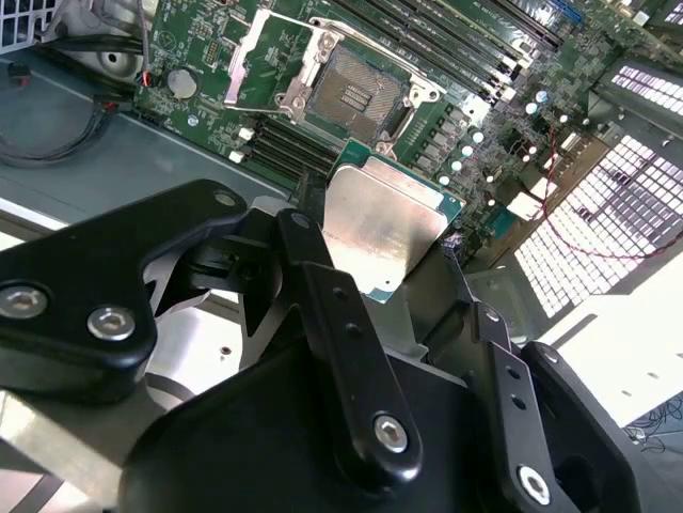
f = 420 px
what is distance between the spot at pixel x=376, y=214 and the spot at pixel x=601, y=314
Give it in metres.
~0.168 metres.

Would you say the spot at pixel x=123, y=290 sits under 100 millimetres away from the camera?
Yes.

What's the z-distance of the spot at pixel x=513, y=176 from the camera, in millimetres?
~333 millimetres.

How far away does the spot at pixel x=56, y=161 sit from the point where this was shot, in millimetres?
~235 millimetres.

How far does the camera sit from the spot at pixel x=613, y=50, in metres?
~0.283 metres.

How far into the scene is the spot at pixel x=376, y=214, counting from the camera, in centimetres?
~14.9 centimetres.

